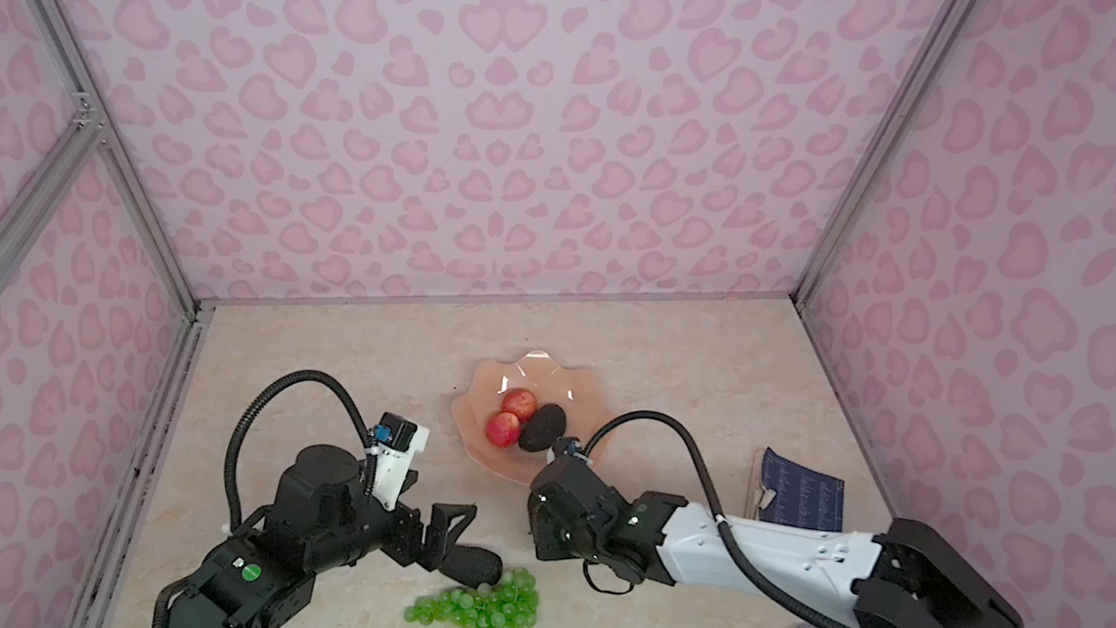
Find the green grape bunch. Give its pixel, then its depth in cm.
(507, 604), 81.9 cm
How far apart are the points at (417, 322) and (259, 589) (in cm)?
72.5
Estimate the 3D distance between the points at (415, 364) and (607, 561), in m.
0.58
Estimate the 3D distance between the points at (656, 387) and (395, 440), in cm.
61.2
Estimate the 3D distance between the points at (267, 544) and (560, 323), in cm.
74.9
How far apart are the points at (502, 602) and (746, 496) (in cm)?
41.3
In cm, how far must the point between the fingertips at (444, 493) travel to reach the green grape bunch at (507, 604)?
19.0
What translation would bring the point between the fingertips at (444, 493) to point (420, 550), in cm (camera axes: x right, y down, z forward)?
-2.3, 4.1, -8.2
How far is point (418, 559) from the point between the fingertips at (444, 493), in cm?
9.7
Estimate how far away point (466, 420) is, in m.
1.02
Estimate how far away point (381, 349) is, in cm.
117.2
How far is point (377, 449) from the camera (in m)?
0.62
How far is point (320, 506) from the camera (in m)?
0.56
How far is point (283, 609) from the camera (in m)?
0.54
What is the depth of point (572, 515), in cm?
68.9
